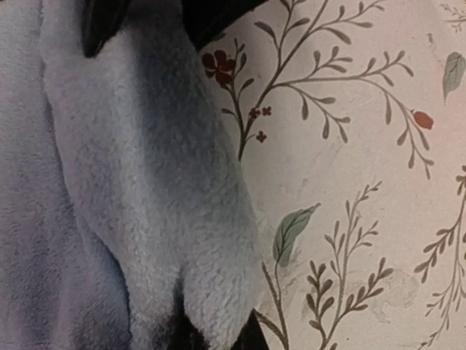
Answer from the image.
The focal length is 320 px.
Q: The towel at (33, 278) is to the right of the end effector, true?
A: No.
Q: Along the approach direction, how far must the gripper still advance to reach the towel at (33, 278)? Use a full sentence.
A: The fingertips would draw level with the towel at (33, 278) after a forward move of 1.9cm.
